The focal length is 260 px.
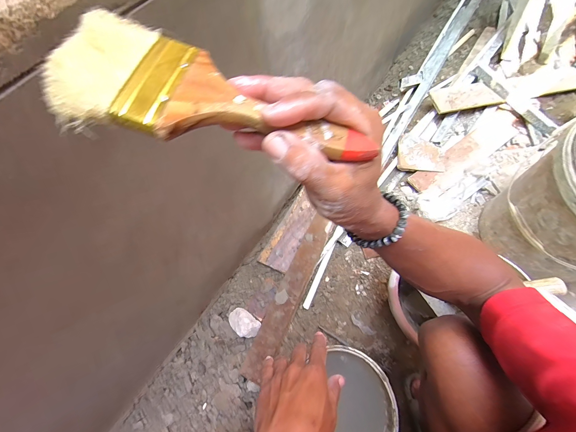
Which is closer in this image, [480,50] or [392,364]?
[392,364]

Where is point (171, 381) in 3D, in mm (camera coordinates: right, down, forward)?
(-272, 387, 602)

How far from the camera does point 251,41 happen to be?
0.332 metres

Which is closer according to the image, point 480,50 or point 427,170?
point 427,170

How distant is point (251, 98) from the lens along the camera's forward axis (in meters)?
0.163

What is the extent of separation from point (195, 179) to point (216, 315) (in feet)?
1.391

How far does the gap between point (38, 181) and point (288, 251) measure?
574 mm

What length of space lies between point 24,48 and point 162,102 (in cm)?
10.4

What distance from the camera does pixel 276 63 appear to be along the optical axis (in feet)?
1.282

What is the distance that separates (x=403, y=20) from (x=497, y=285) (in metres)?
0.920

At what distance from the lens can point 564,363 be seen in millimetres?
209

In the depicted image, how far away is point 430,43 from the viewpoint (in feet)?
3.411

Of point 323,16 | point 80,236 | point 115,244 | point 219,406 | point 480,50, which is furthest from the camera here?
point 480,50

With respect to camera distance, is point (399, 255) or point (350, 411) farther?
point (350, 411)

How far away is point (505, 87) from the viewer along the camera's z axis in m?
0.874

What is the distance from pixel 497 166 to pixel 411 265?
2.425 feet

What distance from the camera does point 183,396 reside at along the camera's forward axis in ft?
1.922

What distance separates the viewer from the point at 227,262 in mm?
628

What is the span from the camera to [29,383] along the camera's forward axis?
0.311 metres

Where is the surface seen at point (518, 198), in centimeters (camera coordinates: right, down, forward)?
(49.6, -3.8, 55.4)

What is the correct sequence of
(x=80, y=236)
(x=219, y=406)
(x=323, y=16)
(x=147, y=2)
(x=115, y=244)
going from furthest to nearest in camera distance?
(x=219, y=406)
(x=323, y=16)
(x=115, y=244)
(x=80, y=236)
(x=147, y=2)

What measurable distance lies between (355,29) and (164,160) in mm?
538

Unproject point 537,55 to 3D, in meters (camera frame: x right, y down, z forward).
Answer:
(0.963, -0.621, 0.996)
